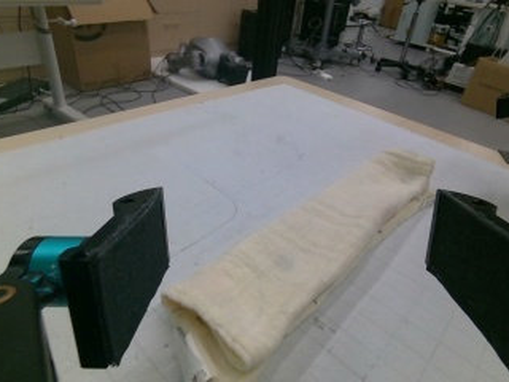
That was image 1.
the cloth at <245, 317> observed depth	20 cm.
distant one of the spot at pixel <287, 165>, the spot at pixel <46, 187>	The spot at pixel <287, 165>.
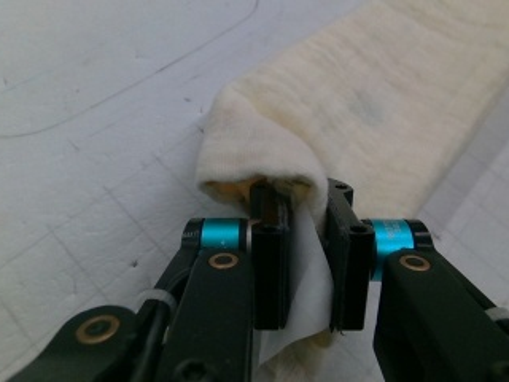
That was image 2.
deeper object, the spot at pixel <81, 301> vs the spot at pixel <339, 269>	The spot at pixel <81, 301>.
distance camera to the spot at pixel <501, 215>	13 cm.
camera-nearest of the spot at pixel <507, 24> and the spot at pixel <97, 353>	The spot at pixel <97, 353>.
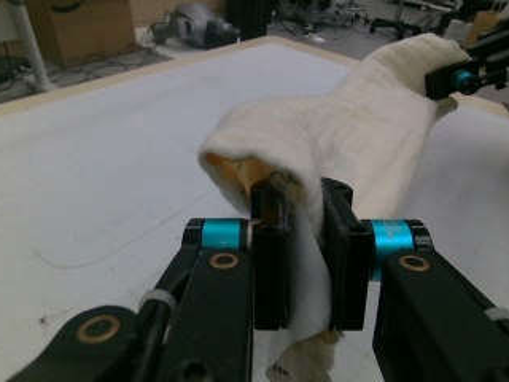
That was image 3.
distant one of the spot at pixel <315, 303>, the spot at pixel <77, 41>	The spot at pixel <77, 41>.
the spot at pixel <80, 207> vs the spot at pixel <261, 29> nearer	The spot at pixel <80, 207>.
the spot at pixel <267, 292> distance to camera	8 cm.
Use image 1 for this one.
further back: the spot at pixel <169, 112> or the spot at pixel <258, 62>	The spot at pixel <258, 62>.
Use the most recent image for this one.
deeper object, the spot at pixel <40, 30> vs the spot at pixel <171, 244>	The spot at pixel <40, 30>.
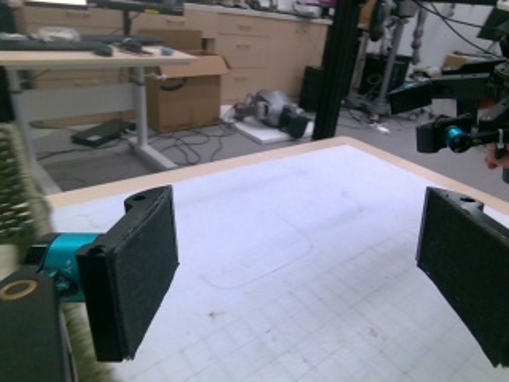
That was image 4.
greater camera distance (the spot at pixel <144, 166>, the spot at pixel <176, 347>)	The spot at pixel <144, 166>.
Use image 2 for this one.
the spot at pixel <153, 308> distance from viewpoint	6 cm.
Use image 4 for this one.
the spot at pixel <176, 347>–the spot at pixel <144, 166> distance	186 cm.
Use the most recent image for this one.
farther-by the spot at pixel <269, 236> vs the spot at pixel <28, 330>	37 cm.
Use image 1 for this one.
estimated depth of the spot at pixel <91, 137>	40 cm.
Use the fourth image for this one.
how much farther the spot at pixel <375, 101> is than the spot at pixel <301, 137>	93 cm.
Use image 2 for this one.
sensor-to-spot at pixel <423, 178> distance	13 cm.
